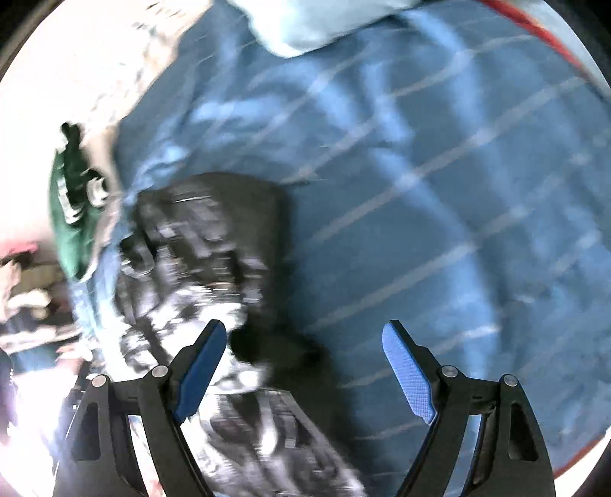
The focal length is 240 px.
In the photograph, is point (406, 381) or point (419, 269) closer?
point (406, 381)

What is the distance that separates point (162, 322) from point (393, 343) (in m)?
0.208

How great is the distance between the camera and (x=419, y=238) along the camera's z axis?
0.156 metres

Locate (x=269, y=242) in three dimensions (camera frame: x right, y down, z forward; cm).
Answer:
(-2.7, -1.0, 18.2)

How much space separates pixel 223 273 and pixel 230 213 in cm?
4.8

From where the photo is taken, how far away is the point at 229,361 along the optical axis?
164mm

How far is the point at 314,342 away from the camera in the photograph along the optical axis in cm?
18.9

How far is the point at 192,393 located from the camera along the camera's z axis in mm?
63

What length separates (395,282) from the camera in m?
0.164

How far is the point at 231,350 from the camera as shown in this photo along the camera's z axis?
16.4 cm

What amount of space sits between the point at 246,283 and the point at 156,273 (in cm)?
10.5

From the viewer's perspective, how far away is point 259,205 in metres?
0.187

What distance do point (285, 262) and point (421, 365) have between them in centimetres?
14.4

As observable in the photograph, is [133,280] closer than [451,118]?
No

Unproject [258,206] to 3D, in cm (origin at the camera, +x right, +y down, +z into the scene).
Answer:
(-3.8, -4.0, 18.7)

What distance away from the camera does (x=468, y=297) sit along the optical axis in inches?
5.49

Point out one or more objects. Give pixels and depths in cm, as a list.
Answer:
- jacket [202,249]: 18.6 cm
